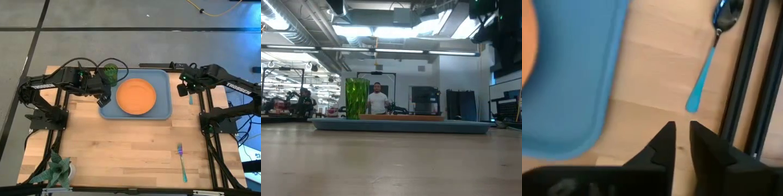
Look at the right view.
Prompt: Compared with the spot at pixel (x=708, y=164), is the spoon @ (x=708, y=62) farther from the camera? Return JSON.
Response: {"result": true}

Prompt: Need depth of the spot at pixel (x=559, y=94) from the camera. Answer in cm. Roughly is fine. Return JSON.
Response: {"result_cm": 28}

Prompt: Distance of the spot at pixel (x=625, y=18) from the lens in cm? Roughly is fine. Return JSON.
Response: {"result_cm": 27}

